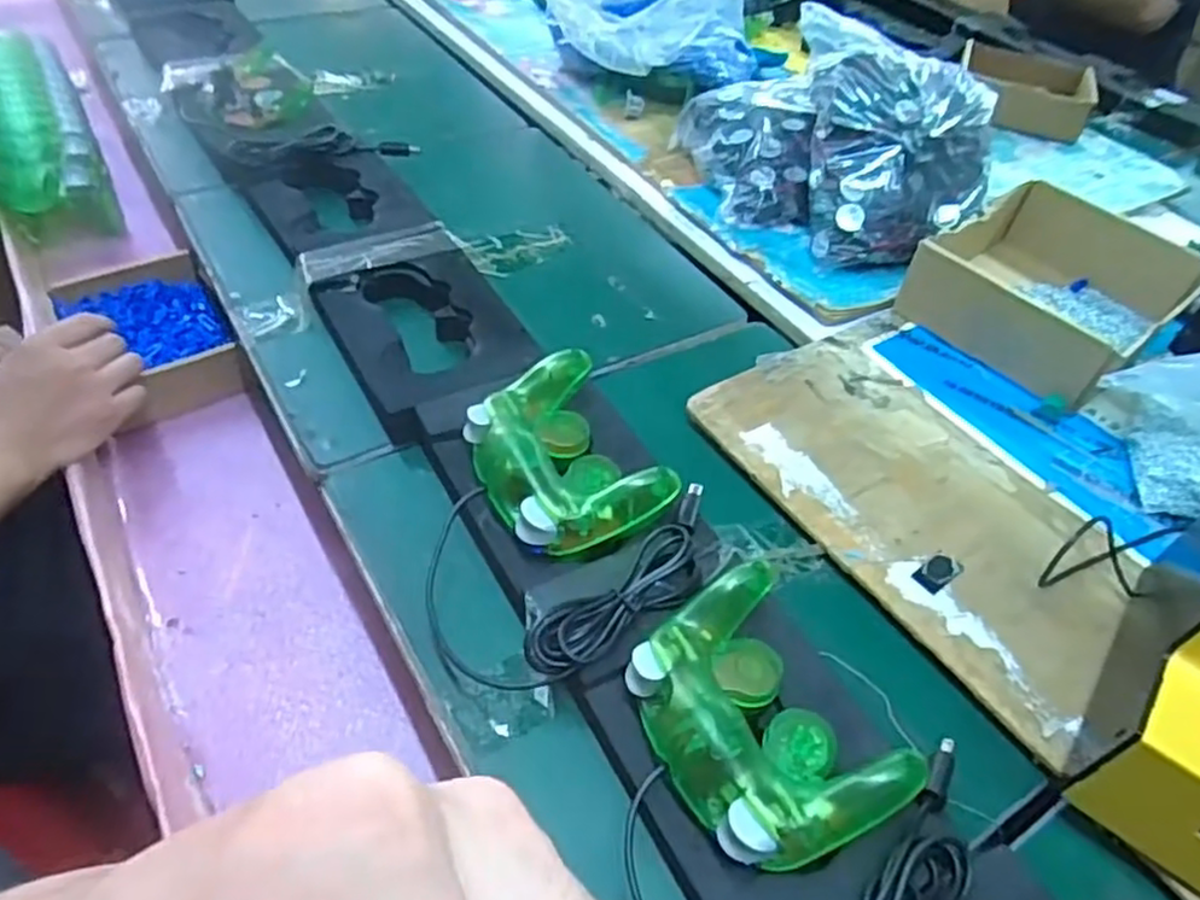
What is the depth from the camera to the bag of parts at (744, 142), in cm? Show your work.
Edge pixels: (749, 80), (749, 225)
Real span across the line of sight ~ 15.1 cm
Span in pixels = 225 - 80 = 145 px
Focal length ~ 790 px
Depth = focal length * real span / span in pixels = 790 * 15.1 / 145 = 82.3 cm
